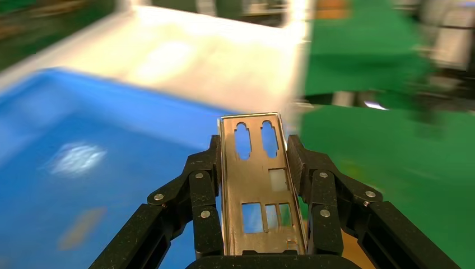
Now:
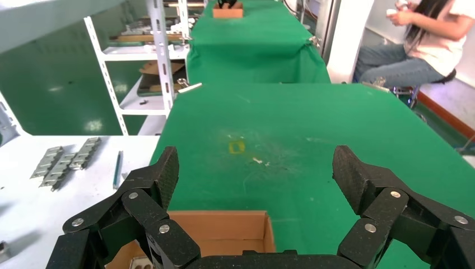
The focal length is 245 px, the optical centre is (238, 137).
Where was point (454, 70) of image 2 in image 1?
out of view
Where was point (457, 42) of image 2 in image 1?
out of view
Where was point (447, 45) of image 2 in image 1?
out of view
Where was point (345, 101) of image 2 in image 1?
out of view
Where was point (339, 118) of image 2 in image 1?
out of view
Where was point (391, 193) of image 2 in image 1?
on the gripper
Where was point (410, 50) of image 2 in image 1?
out of view
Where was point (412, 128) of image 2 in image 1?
out of view
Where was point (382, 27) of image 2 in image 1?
out of view
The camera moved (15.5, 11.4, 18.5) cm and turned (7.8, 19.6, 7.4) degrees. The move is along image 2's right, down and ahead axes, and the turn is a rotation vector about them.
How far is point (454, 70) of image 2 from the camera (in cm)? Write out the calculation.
Same point in image 1: out of view, so can't triangulate
Depth by eye ≈ 147.2 cm
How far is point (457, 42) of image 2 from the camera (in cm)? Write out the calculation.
Same point in image 1: out of view, so can't triangulate
Depth by eye ≈ 134.5 cm
